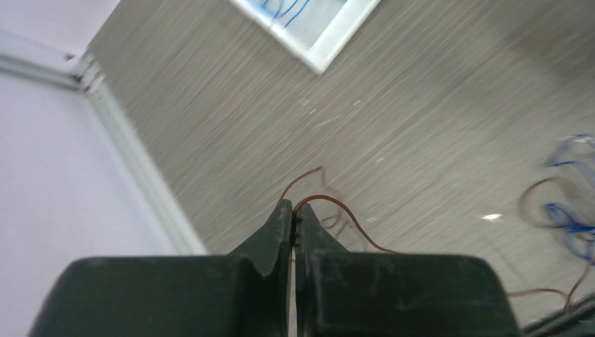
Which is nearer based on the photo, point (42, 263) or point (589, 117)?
point (589, 117)

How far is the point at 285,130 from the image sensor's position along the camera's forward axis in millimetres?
394

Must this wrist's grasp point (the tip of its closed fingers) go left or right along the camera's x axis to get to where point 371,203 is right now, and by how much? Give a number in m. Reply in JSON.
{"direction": "right", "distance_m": 0.088}

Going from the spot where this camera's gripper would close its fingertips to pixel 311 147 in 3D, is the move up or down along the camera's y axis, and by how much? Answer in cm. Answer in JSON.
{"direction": "up", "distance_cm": 4.7}

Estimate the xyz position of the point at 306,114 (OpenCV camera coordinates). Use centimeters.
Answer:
(1.1, -7.0, 38.3)

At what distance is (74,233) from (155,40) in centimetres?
31.2

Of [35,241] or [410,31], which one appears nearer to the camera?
[410,31]

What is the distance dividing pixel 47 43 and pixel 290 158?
48.1 cm

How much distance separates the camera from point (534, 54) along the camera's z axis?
0.295m

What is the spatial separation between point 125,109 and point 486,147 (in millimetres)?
524

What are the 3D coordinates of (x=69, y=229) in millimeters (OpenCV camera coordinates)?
(-309, 80, 406)

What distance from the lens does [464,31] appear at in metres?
0.318

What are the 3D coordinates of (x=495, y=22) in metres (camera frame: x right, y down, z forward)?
(0.203, -0.151, 0.308)

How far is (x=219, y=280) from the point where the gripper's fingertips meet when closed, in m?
0.116

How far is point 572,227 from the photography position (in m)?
0.282

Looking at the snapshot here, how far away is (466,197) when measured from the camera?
12.41 inches

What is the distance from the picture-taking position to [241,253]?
0.276 ft

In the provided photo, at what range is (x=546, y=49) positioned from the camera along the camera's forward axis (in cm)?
29.1

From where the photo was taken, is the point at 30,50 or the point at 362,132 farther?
the point at 30,50

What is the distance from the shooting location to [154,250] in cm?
49.2

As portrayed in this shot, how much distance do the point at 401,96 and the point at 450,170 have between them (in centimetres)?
9.6

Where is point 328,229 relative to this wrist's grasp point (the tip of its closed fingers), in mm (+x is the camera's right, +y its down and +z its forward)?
(40, 55, 221)

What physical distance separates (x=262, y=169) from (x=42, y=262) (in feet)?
0.925

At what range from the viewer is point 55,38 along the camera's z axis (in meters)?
0.515

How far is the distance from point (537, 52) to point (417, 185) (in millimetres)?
172

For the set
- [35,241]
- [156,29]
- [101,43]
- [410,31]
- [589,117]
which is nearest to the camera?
[589,117]

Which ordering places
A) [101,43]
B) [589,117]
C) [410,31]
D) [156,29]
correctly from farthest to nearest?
[101,43] > [156,29] > [410,31] > [589,117]
